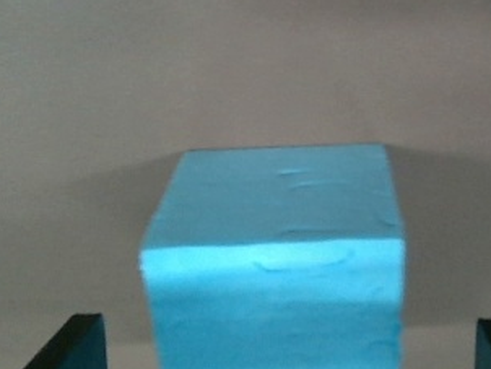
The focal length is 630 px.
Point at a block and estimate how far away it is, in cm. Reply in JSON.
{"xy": [277, 296], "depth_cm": 14.7}
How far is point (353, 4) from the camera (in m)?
0.18
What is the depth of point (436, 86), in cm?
19.3
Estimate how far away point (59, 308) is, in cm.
21.5
